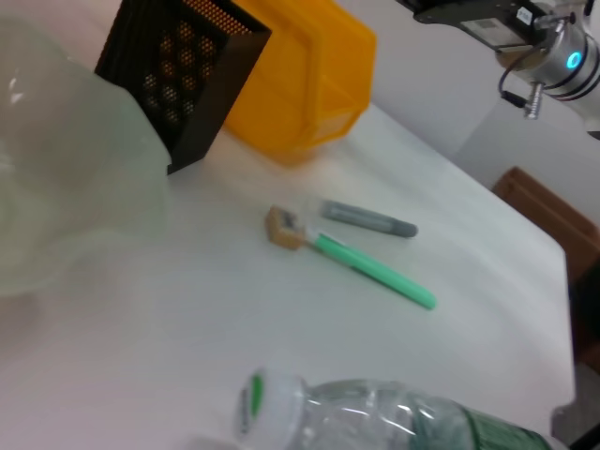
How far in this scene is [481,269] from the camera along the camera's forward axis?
583mm

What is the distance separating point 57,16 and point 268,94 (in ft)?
0.659

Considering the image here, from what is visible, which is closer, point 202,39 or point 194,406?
point 194,406

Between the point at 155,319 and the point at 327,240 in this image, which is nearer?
the point at 155,319

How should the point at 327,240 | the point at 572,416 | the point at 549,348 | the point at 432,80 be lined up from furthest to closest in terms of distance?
the point at 572,416
the point at 432,80
the point at 549,348
the point at 327,240

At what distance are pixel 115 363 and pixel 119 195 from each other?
0.271 ft

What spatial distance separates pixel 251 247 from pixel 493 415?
0.200 m

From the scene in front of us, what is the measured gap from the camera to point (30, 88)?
1.067 ft

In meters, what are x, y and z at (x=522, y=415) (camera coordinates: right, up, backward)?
(0.163, -0.134, -0.410)

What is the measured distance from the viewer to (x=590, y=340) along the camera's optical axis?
1255 mm

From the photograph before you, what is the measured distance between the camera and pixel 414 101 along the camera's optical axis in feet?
2.884

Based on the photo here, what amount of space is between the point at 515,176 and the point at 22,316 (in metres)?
2.960

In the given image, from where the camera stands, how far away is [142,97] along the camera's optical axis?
369mm

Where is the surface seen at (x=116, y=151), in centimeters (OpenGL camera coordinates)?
(-9.5, 4.1, -30.9)

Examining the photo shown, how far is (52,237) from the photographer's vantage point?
284mm

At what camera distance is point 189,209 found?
0.383m

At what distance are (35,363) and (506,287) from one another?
47.3cm

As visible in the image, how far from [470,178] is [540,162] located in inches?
95.26

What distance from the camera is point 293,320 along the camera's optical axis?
0.352m

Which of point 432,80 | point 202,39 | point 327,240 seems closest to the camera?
point 202,39

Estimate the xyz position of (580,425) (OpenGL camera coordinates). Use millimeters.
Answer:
(1141, -786, -2290)

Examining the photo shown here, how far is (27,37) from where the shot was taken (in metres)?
0.326

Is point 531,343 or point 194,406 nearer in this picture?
point 194,406
